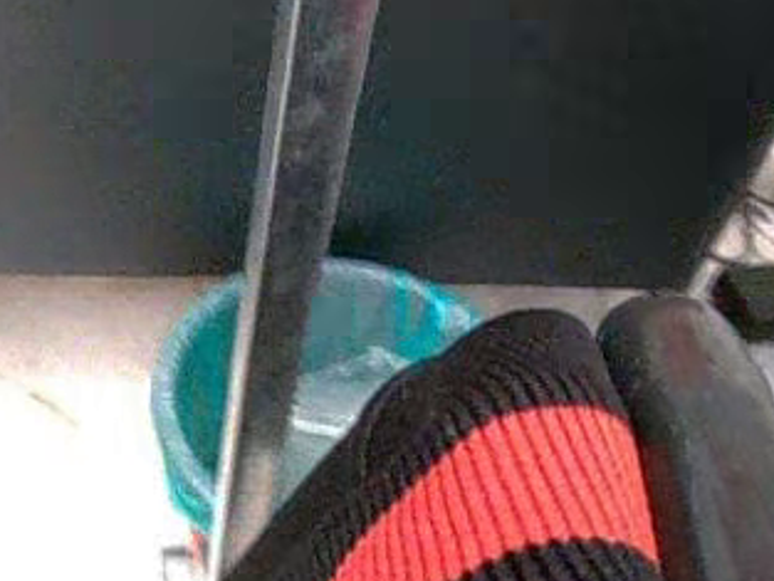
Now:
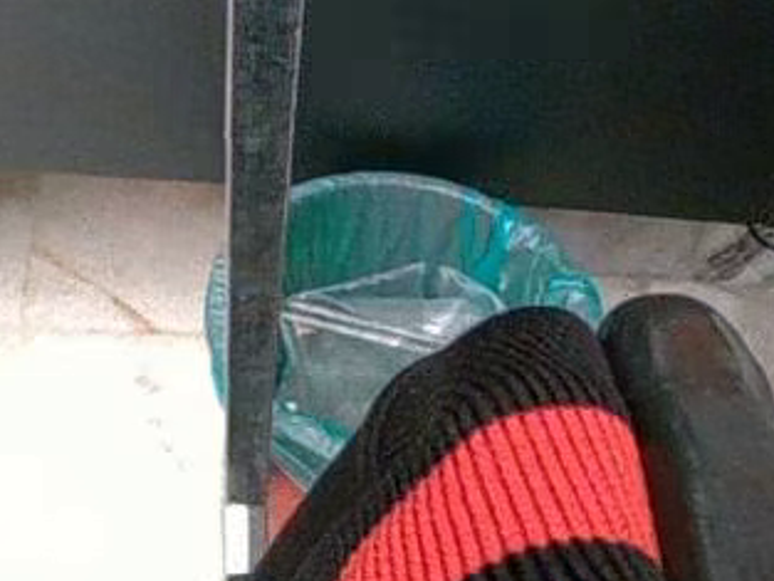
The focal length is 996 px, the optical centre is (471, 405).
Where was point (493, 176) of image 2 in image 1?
[416, 258]
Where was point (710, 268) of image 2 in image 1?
hidden
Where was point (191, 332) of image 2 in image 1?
[114, 425]
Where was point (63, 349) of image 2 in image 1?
out of view
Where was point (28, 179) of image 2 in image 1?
out of view
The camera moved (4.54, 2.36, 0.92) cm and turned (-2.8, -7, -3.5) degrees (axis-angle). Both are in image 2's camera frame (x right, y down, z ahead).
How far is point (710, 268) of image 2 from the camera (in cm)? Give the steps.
In image 1: hidden, so can't triangulate
Estimated depth ≈ 110.1 cm
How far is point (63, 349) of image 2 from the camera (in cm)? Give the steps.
In image 1: out of view, so can't triangulate
Estimated depth ≈ 83.9 cm
